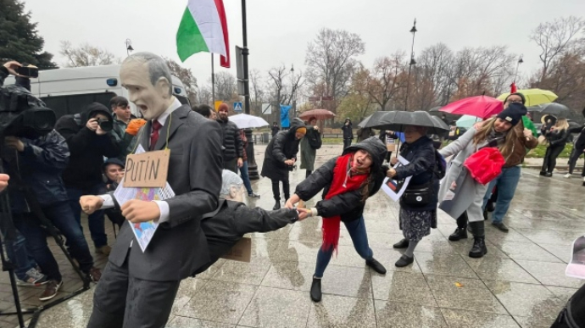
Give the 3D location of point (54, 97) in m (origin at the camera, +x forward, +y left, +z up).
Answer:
(5.57, 4.65, 1.29)

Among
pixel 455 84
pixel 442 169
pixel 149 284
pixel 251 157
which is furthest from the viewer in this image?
pixel 455 84

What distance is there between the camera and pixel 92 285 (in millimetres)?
3020

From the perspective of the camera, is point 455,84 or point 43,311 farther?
point 455,84

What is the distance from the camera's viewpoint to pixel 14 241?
250cm

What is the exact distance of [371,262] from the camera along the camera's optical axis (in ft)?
10.8

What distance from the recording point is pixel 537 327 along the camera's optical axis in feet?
7.78

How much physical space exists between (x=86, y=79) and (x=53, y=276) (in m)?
4.10

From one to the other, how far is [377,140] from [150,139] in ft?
6.01

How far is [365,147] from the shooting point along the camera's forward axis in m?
2.44

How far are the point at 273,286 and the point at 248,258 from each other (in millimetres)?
1346

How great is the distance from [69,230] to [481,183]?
4700 millimetres

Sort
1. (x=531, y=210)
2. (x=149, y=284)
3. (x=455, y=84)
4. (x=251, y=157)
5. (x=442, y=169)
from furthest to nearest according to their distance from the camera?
(x=455, y=84)
(x=251, y=157)
(x=531, y=210)
(x=442, y=169)
(x=149, y=284)

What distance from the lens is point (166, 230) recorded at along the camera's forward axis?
1.37 meters

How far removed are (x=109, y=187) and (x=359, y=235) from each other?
114 inches

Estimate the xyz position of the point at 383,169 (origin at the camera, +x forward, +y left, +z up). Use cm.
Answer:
(272, -87, -5)

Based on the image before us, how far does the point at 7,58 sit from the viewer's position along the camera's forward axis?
1984 cm

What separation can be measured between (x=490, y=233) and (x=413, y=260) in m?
1.86

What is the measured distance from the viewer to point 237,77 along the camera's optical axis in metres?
7.47

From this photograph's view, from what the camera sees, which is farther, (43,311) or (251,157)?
(251,157)

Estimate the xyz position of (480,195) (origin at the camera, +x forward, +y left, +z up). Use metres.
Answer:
(3.71, -2.45, -0.41)

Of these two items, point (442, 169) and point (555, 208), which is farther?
point (555, 208)

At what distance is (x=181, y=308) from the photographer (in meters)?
2.61
